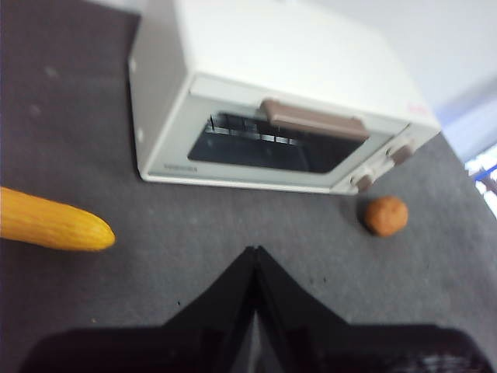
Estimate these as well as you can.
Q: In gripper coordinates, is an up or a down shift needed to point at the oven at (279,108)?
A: Move the gripper up.
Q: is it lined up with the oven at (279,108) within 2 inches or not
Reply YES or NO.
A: YES.
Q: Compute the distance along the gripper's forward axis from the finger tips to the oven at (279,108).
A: 24.6 centimeters more.
